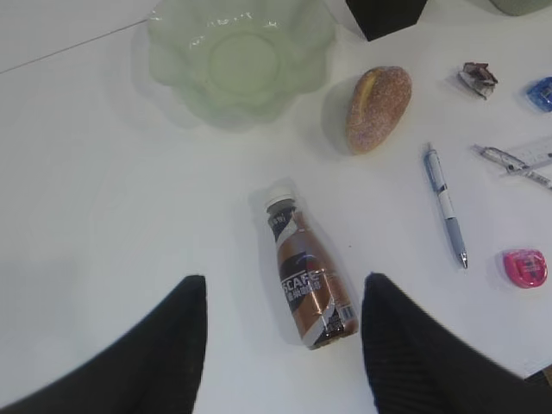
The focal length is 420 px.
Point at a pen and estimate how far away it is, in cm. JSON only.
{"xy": [432, 159], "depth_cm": 49.1}
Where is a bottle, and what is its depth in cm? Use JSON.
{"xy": [313, 286], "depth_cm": 40.1}
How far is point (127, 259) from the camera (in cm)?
46.8
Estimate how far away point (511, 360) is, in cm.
43.4
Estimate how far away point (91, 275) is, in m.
0.463
